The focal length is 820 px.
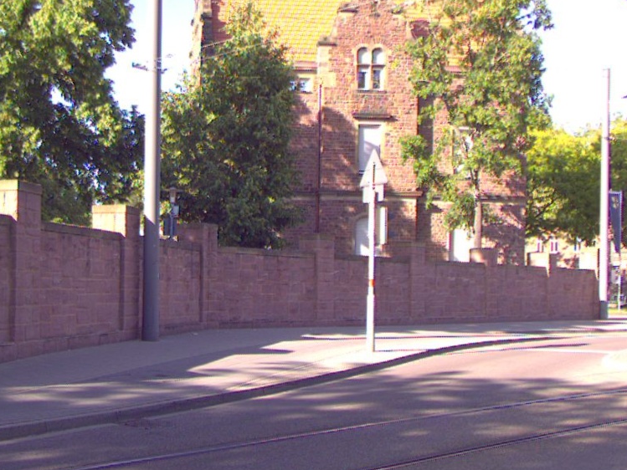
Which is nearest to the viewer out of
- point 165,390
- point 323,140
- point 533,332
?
point 165,390

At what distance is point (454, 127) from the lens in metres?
41.5

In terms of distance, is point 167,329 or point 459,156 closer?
point 167,329

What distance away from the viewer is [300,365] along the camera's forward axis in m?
13.3

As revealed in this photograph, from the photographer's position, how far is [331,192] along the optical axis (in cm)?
4450

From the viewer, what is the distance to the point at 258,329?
64.9 feet

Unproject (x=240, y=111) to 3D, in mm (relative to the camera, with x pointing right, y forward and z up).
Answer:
(-2360, 26413, 3758)

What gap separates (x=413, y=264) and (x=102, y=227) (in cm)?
1507

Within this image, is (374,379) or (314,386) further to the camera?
(374,379)

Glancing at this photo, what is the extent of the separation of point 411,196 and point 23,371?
3669 centimetres

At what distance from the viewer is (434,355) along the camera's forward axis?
16988 mm

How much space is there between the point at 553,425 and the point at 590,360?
7.66m

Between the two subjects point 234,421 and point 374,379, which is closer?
point 234,421

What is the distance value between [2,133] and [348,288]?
47.2ft

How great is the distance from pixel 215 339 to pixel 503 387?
20.9 feet

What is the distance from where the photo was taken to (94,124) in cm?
3616

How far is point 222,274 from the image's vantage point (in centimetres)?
2192

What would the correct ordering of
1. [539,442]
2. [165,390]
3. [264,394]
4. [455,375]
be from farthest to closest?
[455,375]
[264,394]
[165,390]
[539,442]

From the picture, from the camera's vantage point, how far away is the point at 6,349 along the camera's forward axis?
12.0 m

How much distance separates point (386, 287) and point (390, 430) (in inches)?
748

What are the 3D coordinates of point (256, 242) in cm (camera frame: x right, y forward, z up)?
(-188, 2670, -25)

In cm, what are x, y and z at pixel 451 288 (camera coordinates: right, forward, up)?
(477, 3078, -185)

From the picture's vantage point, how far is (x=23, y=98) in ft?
105
